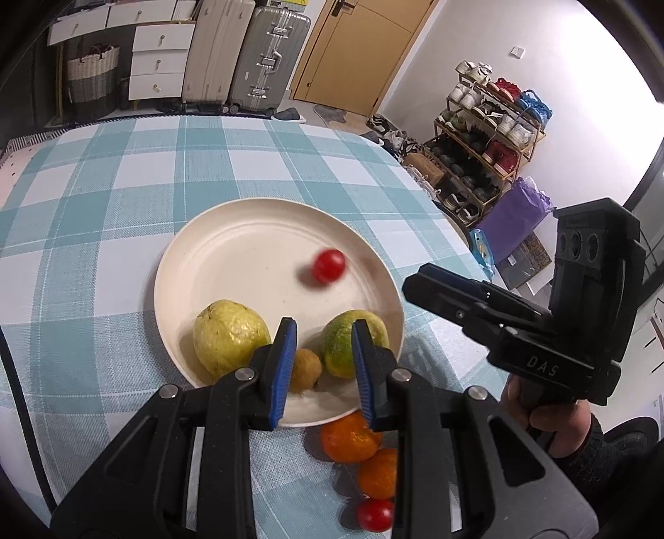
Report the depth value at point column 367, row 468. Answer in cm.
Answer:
Close to 14.7 centimetres.
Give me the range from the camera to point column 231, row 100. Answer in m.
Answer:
Depth: 1.612 metres.
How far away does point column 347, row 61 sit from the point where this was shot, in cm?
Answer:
Looks like 219.1 centimetres.
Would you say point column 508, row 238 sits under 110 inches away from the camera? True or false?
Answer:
true
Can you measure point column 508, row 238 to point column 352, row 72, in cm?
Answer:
Best guess: 237.8 centimetres.
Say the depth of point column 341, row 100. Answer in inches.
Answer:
Depth: 102.8 inches.
